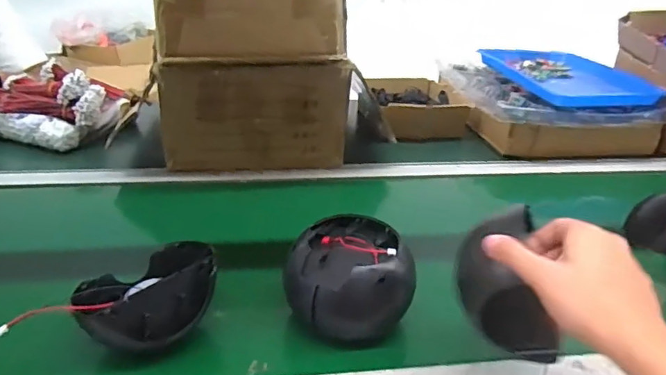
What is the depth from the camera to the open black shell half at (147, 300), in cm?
49.3
